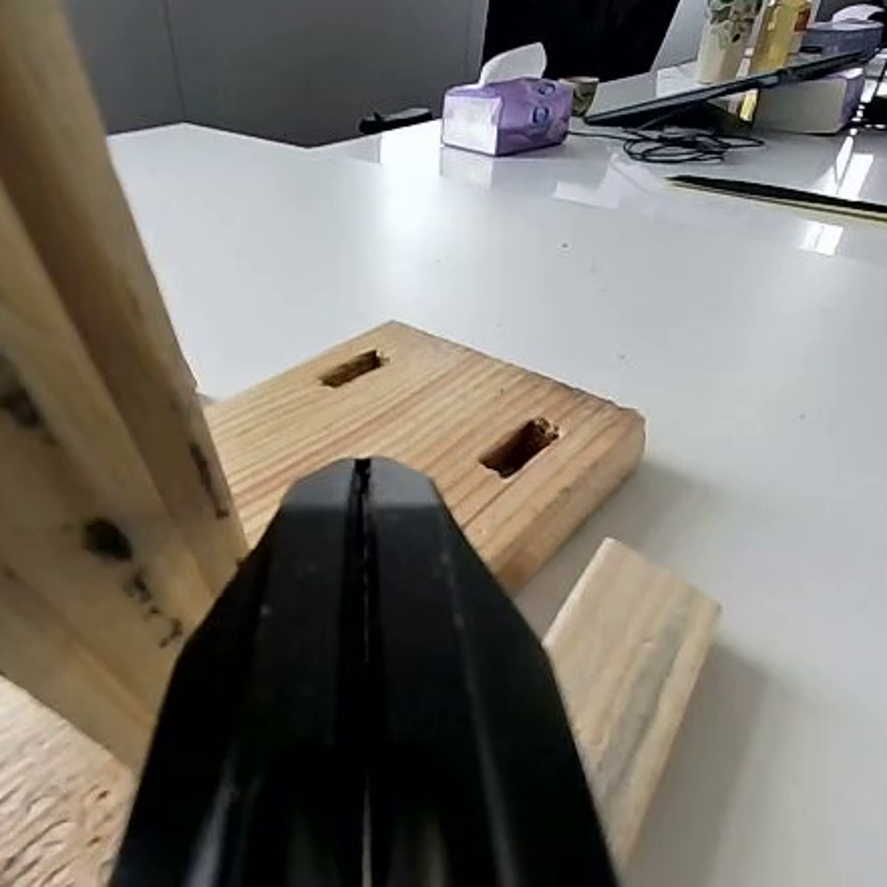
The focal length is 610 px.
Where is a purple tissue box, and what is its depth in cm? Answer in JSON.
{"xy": [519, 113], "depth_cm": 68.5}
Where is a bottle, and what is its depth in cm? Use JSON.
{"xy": [787, 17], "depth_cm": 94.2}
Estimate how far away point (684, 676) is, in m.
0.149
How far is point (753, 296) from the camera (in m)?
0.371
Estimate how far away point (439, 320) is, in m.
0.355
